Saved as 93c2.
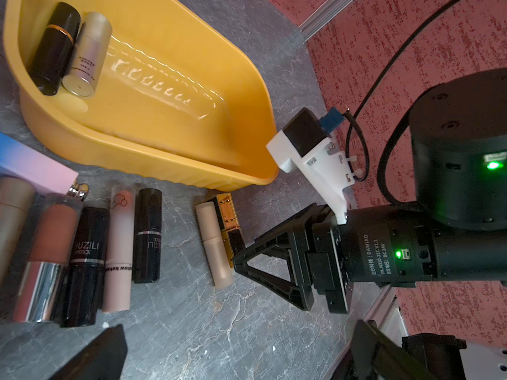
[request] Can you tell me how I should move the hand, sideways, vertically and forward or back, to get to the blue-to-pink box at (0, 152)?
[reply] About 14.8 centimeters left, 4.6 centimeters up and 8.3 centimeters forward.
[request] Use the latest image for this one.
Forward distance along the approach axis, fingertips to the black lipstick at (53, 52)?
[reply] Something like 15.1 centimeters.
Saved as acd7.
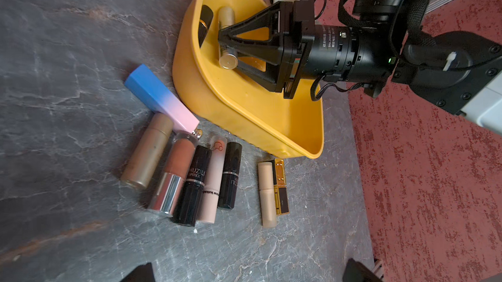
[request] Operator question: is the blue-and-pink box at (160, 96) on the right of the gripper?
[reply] no
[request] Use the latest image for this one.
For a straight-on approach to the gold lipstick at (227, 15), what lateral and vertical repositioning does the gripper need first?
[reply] Move 2.7 centimeters left and 12.5 centimeters up to align with the gold lipstick at (227, 15).
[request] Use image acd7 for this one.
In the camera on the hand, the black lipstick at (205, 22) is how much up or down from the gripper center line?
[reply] Just 11.7 centimeters up.
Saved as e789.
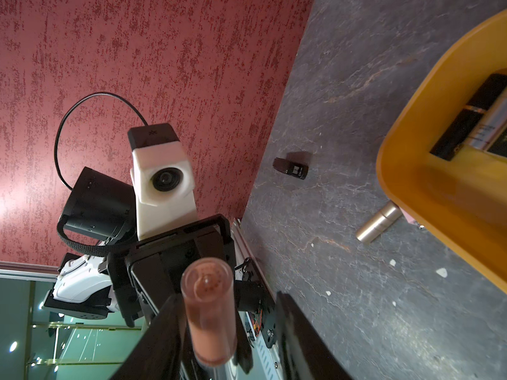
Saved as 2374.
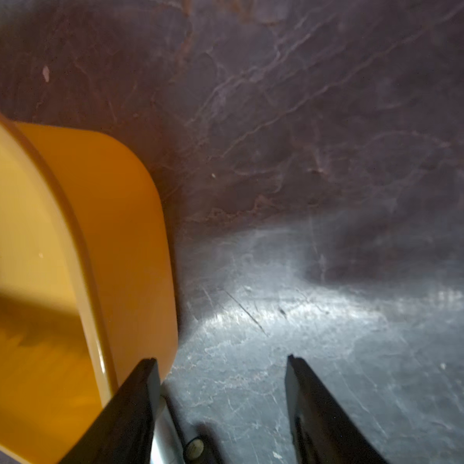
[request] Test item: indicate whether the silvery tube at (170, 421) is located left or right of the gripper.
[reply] Looks like left.
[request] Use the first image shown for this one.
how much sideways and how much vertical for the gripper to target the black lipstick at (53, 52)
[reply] The move is 14.3 centimeters left and 10.1 centimeters up.
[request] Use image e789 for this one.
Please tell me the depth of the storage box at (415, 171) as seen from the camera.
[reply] Its depth is about 24.6 centimeters.
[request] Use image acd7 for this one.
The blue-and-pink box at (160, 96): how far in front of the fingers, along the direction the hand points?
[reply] 12.8 centimeters more.
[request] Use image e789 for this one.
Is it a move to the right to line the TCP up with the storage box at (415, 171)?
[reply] yes
